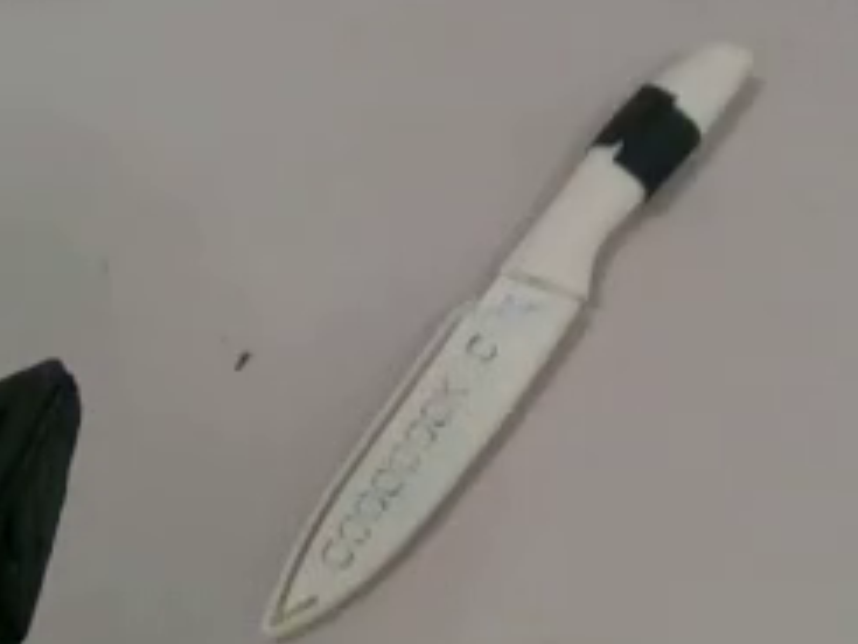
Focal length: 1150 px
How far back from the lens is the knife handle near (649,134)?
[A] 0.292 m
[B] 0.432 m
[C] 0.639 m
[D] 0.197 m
A
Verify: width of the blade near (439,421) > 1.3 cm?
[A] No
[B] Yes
B
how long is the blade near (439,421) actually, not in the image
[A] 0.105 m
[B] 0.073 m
A
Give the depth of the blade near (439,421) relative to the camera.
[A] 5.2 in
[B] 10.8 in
B
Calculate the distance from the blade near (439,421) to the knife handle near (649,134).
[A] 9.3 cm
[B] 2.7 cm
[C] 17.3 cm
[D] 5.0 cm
A
